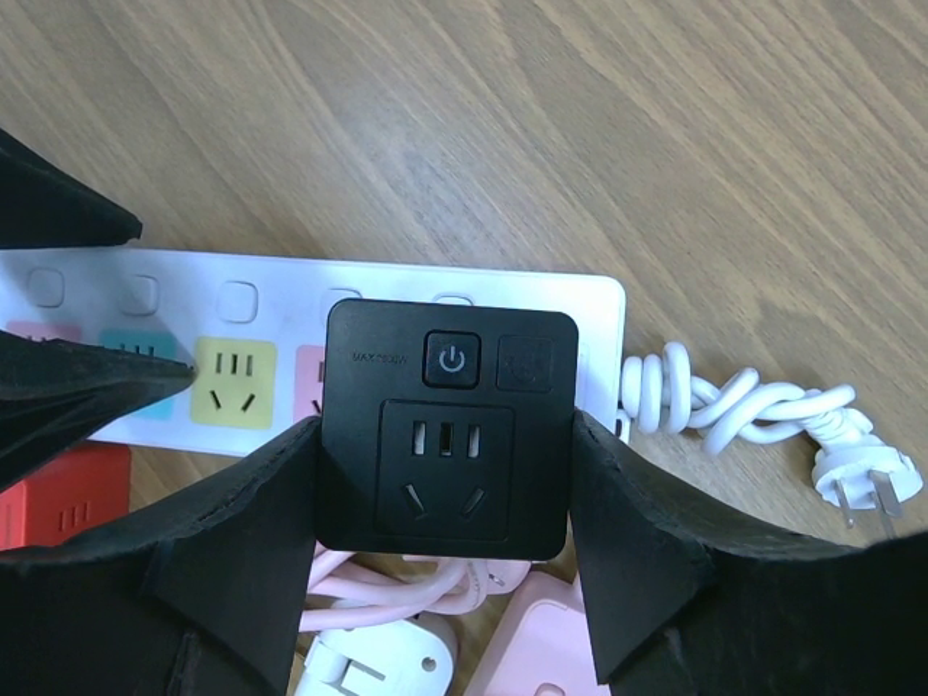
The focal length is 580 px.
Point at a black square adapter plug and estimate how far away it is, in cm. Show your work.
Position in the image: (450, 409)
Edge pixels: (322, 423), (570, 437)
Apparent span = sqrt((570 - 322)^2 + (437 - 423)^2) = 248 px
Physical span ≈ 5.8 cm
Depth = focal length * physical span / apparent span = 580 * 5.8 / 248 = 13.6 cm
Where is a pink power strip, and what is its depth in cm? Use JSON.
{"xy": [540, 653], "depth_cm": 20.5}
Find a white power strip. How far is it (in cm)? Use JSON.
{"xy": [242, 315], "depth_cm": 21.8}
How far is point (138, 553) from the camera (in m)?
0.064
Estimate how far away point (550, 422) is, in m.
0.134
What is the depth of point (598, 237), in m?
0.231
